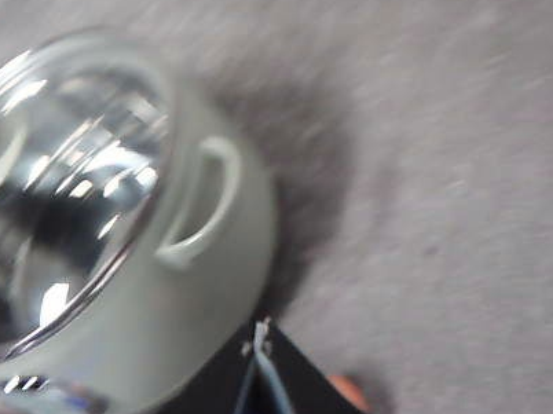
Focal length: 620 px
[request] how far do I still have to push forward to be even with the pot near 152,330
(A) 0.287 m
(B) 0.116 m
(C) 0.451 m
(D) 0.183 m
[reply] (D) 0.183 m
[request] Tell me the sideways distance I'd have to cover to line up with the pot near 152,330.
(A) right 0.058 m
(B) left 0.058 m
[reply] (B) left 0.058 m
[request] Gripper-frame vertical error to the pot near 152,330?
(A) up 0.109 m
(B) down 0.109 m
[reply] (B) down 0.109 m
